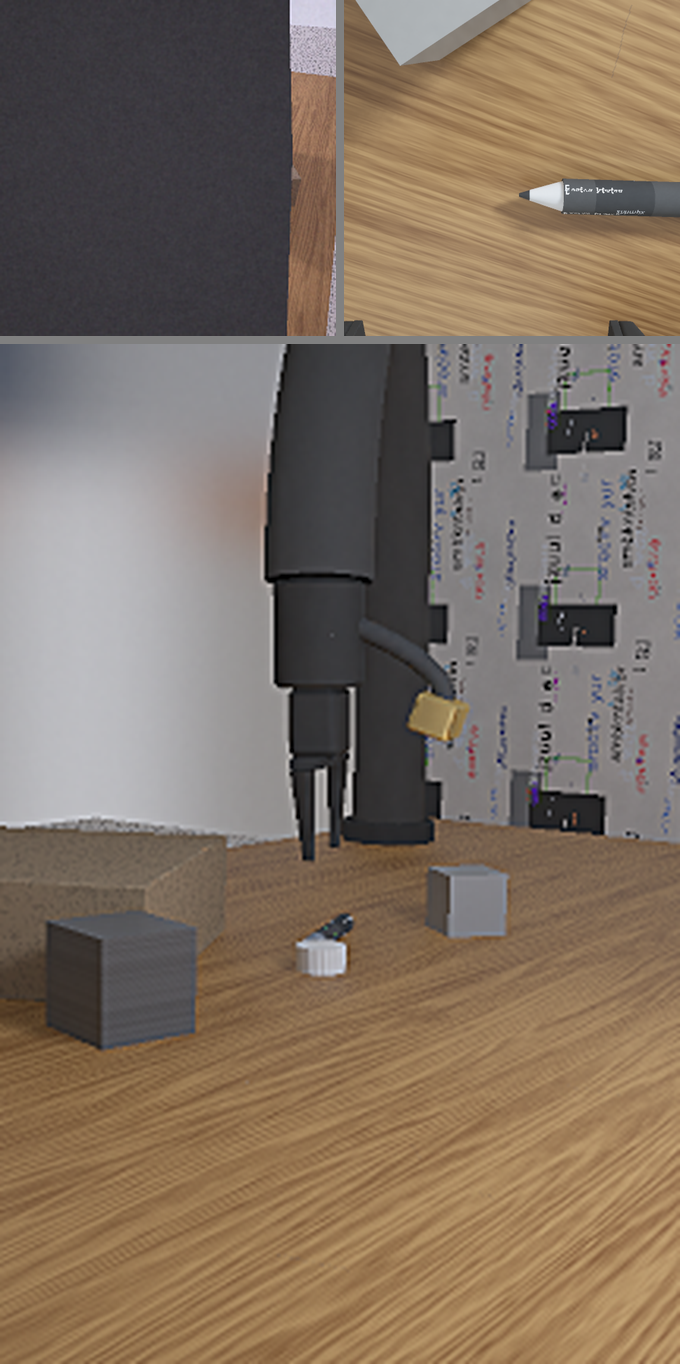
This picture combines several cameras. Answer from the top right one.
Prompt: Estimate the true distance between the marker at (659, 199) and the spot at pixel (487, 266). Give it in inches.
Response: 2.8

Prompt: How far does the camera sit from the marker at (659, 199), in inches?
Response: 4.8

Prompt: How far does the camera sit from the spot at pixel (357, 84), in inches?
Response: 4.9

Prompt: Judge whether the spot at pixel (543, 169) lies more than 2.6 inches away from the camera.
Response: Yes

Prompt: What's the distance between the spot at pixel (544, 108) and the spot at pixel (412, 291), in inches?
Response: 3.6

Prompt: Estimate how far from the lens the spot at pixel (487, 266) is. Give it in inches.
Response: 5.7

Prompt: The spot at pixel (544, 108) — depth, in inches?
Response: 4.9

